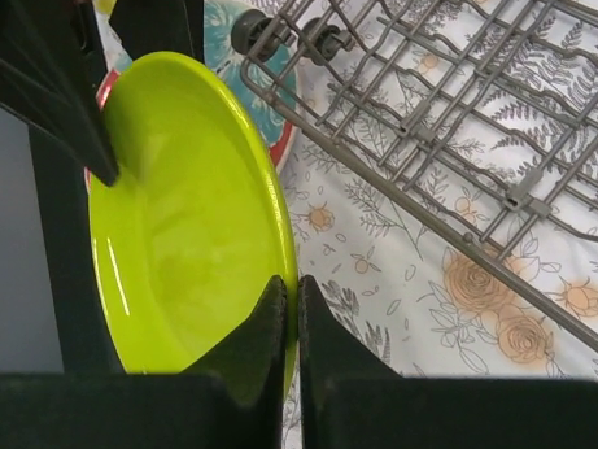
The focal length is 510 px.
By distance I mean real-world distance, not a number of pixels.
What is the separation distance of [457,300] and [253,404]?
0.292 m

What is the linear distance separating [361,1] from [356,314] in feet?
0.769

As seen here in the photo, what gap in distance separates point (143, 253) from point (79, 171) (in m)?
0.305

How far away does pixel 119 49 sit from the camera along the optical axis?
19.82 inches

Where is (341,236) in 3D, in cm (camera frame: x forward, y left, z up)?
(35.7, -3.0, -0.9)

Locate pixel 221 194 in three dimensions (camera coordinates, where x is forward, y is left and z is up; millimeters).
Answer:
(185, 28, 11)

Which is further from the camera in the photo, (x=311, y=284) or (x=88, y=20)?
(x=88, y=20)

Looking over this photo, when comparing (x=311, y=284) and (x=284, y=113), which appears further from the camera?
(x=284, y=113)

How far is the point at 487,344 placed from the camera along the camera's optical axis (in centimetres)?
30.0

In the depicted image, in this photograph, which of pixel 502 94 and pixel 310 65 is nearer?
pixel 502 94

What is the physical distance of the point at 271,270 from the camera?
0.168 metres

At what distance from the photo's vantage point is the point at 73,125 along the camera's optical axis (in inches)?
7.98

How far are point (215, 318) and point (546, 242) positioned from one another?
7.99 inches

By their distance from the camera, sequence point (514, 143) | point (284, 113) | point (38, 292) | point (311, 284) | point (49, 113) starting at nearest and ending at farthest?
point (311, 284), point (49, 113), point (284, 113), point (514, 143), point (38, 292)

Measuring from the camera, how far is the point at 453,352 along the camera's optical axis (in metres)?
0.308

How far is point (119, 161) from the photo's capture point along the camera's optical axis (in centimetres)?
22.5

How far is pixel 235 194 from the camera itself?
17.8 centimetres

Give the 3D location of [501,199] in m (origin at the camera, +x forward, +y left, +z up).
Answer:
(0.298, -0.119, 0.015)

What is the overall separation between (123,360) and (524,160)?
25.2 centimetres

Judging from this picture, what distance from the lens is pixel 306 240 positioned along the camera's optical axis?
36.9 centimetres

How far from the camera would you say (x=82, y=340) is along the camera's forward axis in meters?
0.451

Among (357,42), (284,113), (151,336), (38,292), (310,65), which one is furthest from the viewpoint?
(38,292)

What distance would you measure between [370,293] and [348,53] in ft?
0.592
